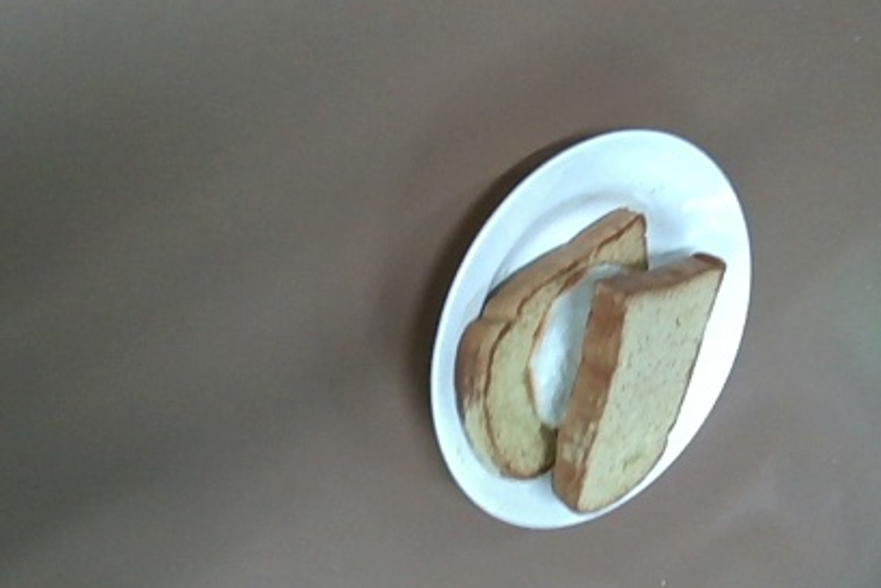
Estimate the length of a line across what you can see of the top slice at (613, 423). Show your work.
Real span ~ 14.2 cm
Opposite edges: (585, 514), (664, 264)
Apparent span = sqrt((664 - 585)**2 + (514 - 264)**2) = 262 px
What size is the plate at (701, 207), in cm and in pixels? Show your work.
Real span ~ 22.6 cm
Opposite edges: (509, 524), (670, 134)
Apparent span = sqrt((670 - 509)**2 + (524 - 134)**2) = 422 px
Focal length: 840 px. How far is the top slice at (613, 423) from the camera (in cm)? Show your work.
Depth = focal length * real span / apparent span = 840 * 14.2 / 262 = 45.5 cm
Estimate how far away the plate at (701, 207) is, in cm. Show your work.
Depth = focal length * real span / apparent span = 840 * 22.6 / 422 = 45.0 cm
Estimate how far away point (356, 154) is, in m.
0.36
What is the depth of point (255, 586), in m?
0.41
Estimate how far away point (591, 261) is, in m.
0.44
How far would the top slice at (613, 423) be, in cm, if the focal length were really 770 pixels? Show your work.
Depth = focal length * real span / apparent span = 770 * 14.2 / 262 = 41.7 cm
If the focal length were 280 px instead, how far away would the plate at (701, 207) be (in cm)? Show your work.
Depth = focal length * real span / apparent span = 280 * 22.6 / 422 = 15.0 cm
